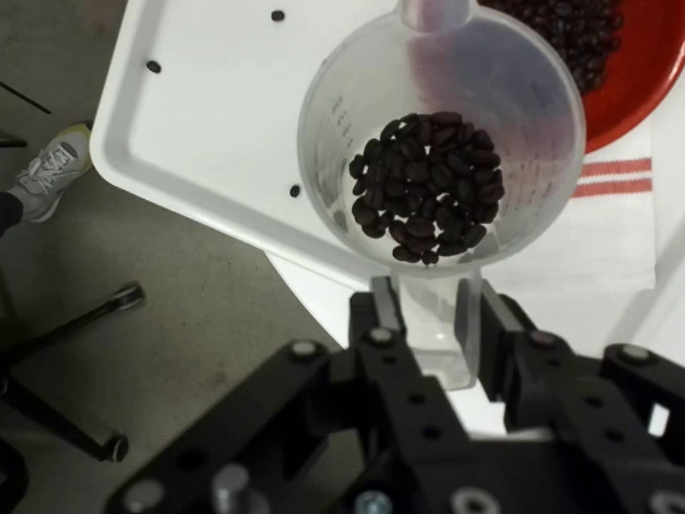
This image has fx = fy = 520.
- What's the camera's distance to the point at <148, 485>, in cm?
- The depth is 8.4 centimetres.
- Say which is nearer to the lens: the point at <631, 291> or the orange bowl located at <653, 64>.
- The closer one is the orange bowl located at <653, 64>.
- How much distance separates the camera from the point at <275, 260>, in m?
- I'd say 0.438 metres.
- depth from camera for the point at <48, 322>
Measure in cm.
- Estimated at 135.0 centimetres.
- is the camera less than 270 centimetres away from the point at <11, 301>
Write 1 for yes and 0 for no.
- 1
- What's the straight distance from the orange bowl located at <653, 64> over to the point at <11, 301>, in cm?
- I get 148.1 centimetres.
